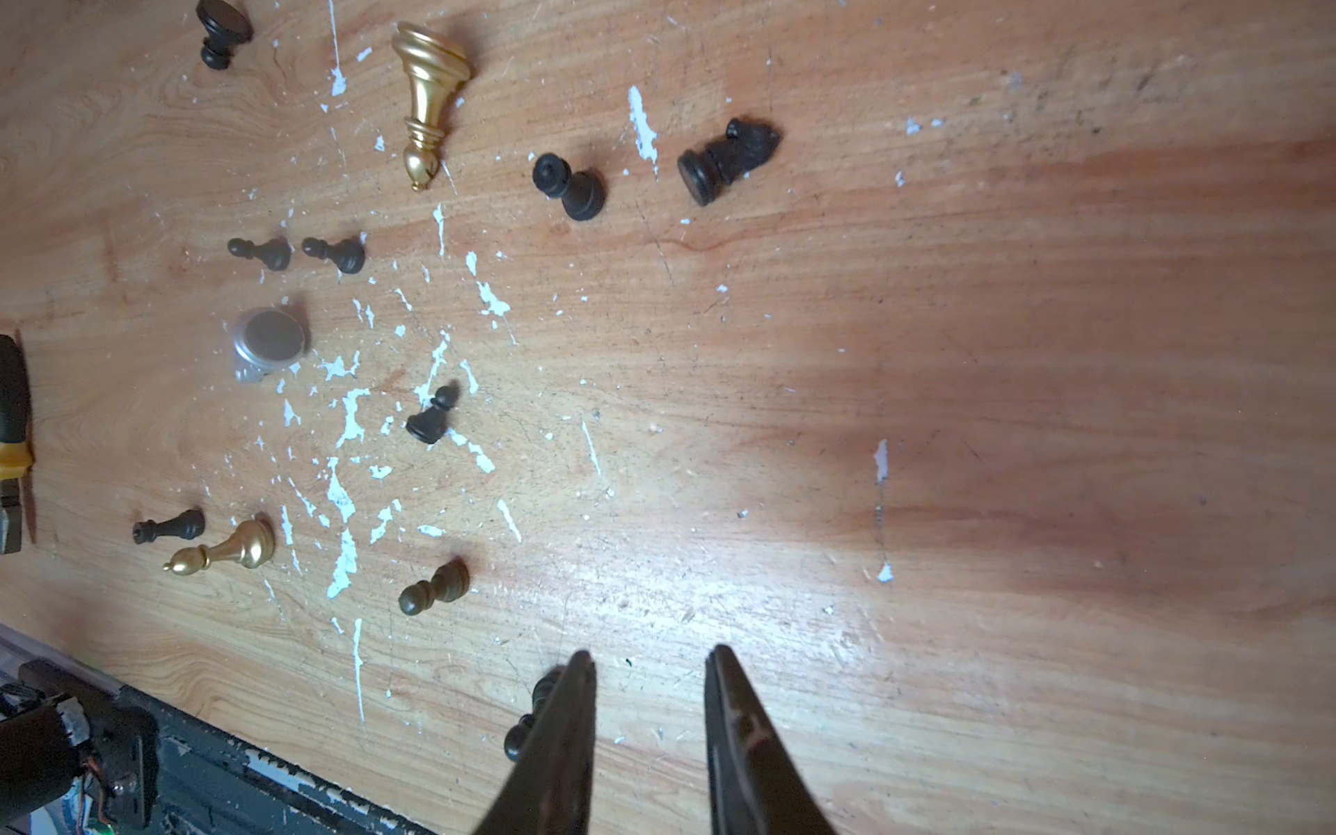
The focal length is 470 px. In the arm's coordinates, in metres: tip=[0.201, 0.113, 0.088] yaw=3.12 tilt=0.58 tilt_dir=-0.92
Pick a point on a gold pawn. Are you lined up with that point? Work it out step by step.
Gold pawn: at (248, 549)
Spot straight below the gripper: (739, 556)
Error right in the image ≈ -0.270 m
Error up in the image ≈ -0.026 m
Image right, in the arm's axes = (cos(yaw), sin(yaw)) = (cos(3.12), sin(3.12)) = (-1.000, 0.022)
Image up, in the arm's axes = (-sin(yaw), cos(yaw)) = (-0.022, -1.000)
Move = error right · image right + error up · image up = -0.270 · (-1.000, 0.022) + (-0.026) · (-0.022, -1.000) = (0.271, 0.020) m
Target = tip + move = (0.201, 0.113) + (0.271, 0.020) = (0.472, 0.133) m
Length of the move = √(0.271² + 0.020²) = 0.272 m
Lined up (within 0.02 m)? 0.272 ≥ 0.02, so no
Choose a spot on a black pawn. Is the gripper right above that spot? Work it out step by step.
Black pawn: at (582, 195)
Spot straight below the gripper: (739, 556)
Error right in the image ≈ -0.056 m
Error up in the image ≈ 0.122 m
Image right, in the arm's axes = (cos(yaw), sin(yaw)) = (cos(3.12), sin(3.12)) = (-1.000, 0.022)
Image up, in the arm's axes = (-sin(yaw), cos(yaw)) = (-0.022, -1.000)
Move = error right · image right + error up · image up = -0.056 · (-1.000, 0.022) + 0.122 · (-0.022, -1.000) = (0.053, -0.123) m
Target = tip + move = (0.201, 0.113) + (0.053, -0.123) = (0.254, -0.010) m
Length of the move = √(0.053² + (-0.123)²) = 0.134 m
Lined up (within 0.02 m)? 0.134 ≥ 0.02, so no
